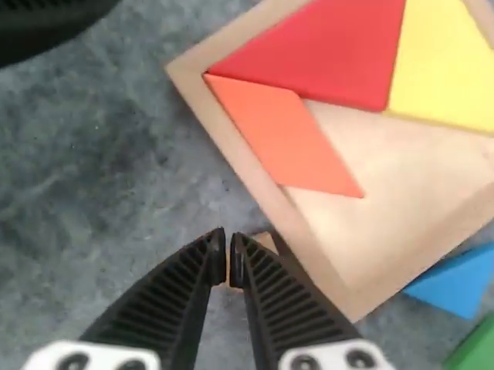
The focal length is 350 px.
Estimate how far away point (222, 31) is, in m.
0.13
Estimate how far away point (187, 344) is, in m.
0.09
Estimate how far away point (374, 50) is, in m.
0.14
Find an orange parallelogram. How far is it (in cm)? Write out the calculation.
Position in the image: (285, 135)
Opposite edges: (256, 154), (313, 116)
Size in the image = √((313 - 256)² + (154 - 116)²) = 69 px
True size ≈ 2.6 cm
Depth = focal length × true size / size in the image = 350 × 2.6 / 69 = 13.2 cm
